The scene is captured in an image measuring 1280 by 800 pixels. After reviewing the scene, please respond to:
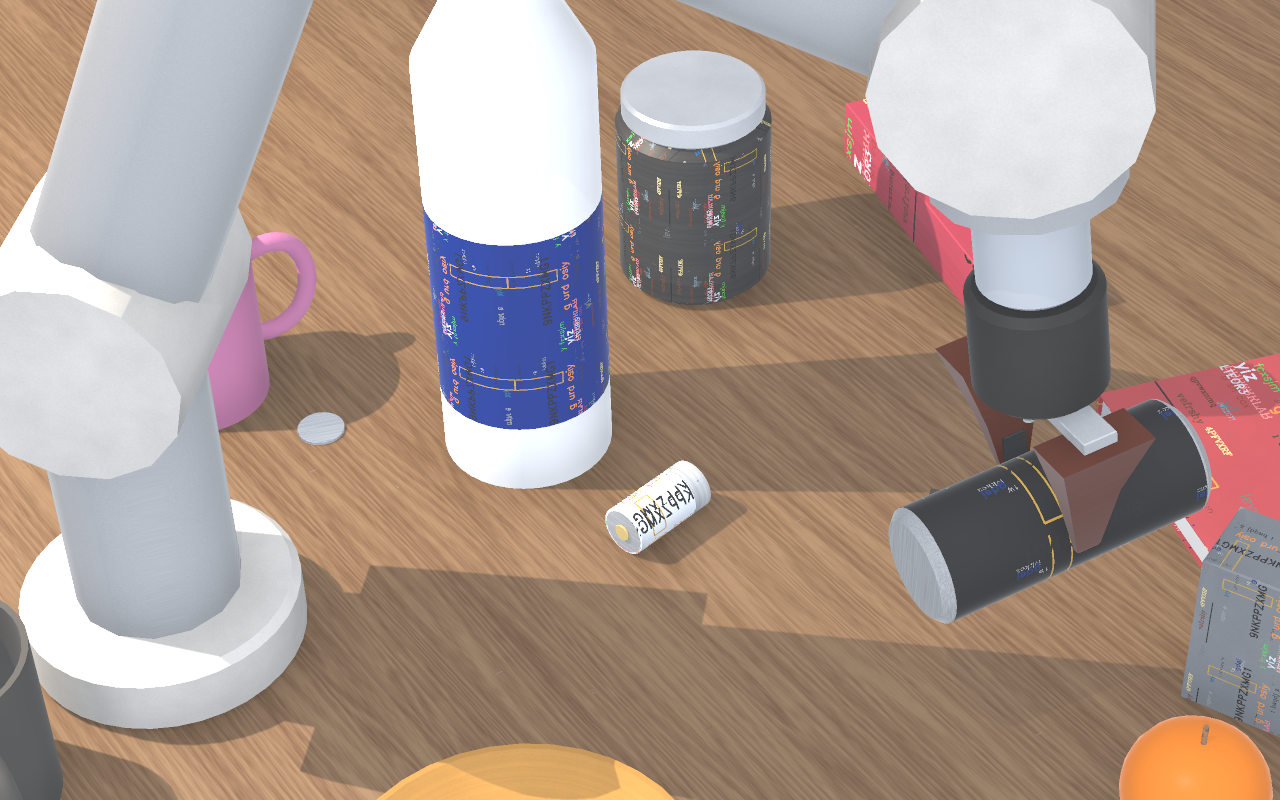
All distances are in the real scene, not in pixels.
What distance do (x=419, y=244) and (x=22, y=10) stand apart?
0.391 metres

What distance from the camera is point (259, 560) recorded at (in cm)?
121.5

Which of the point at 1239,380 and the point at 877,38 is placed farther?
the point at 1239,380

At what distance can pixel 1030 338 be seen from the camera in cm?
99.9

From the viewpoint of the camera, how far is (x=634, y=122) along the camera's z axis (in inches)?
53.35

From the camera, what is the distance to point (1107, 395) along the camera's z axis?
4.341 ft

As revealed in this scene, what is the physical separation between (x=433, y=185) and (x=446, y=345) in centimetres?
9.8

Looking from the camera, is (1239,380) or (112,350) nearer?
(112,350)

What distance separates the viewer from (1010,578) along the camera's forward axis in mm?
1064

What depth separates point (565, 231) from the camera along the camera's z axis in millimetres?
1209

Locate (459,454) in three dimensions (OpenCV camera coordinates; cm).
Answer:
(-9.3, 2.8, 131.0)

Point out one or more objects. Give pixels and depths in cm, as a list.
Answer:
- jar [694,177]: 135.5 cm
- battery [658,507]: 125.5 cm

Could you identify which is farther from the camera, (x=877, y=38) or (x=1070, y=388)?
(x=1070, y=388)

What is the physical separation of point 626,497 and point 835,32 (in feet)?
1.412

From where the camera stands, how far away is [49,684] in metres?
1.186

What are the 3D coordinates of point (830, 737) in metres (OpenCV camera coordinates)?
(0.088, 0.155, 1.166)

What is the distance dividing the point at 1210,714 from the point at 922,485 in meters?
0.201

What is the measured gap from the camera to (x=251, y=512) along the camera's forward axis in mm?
1242
